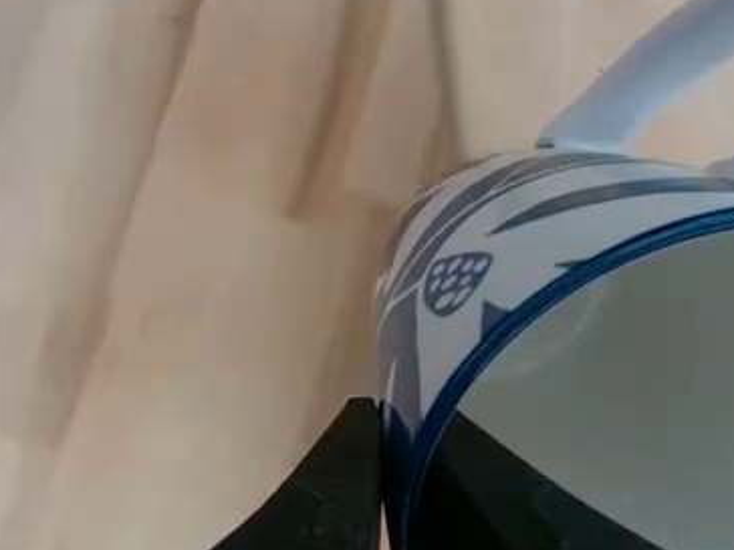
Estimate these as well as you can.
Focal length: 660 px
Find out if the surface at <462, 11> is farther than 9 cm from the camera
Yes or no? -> yes
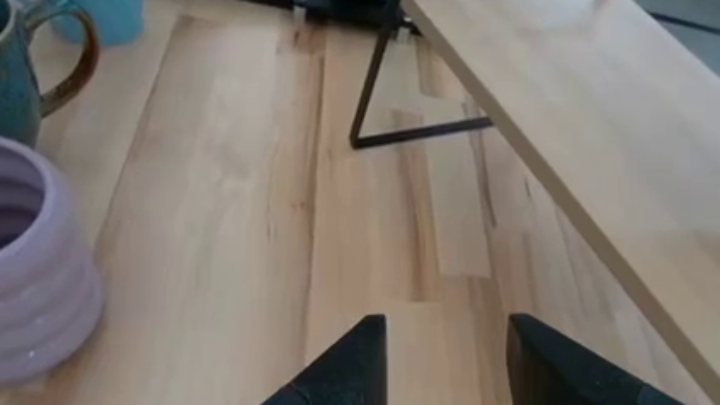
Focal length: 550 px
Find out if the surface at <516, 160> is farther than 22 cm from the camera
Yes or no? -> yes
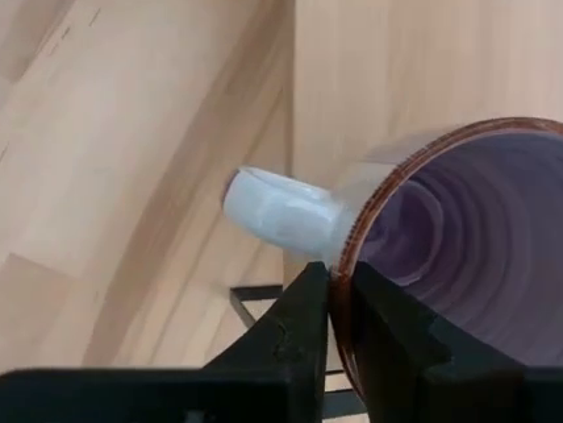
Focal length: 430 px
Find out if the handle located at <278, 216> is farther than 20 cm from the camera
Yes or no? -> no
